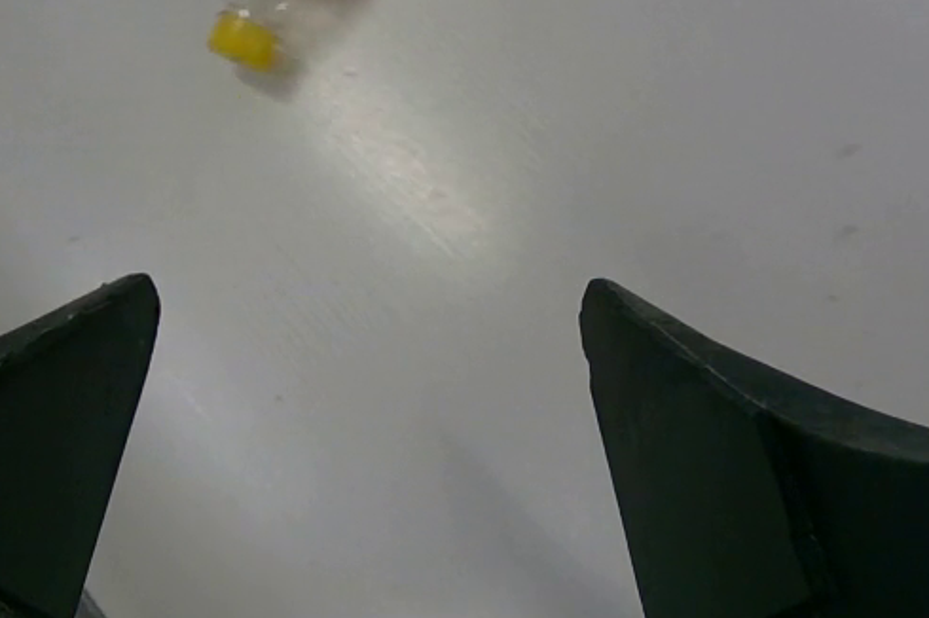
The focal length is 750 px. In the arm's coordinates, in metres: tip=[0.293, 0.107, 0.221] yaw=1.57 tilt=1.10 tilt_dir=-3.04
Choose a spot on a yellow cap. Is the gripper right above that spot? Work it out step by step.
Yellow cap: pixel (245, 42)
Where the gripper would land: (470, 333)
Error right in the image: about -0.105 m
Error up in the image: about 0.141 m
Image right, in the arm's axes = (cos(yaw), sin(yaw)) = (cos(1.57), sin(1.57)) = (0.001, 1.000)
Image up, in the arm's axes = (-sin(yaw), cos(yaw)) = (-1.000, 0.001)
Move = error right * image right + error up * image up = -0.105 * (0.001, 1.000) + 0.141 * (-1.000, 0.001) = (-0.141, -0.105) m
Goal = tip + move = (0.293, 0.107) + (-0.141, -0.105) = (0.152, 0.002) m
Length of the move = sqrt((-0.141)^2 + (-0.105)^2) = 0.176 m
Lined up (within 0.02 m)? 0.176 >= 0.02, so no
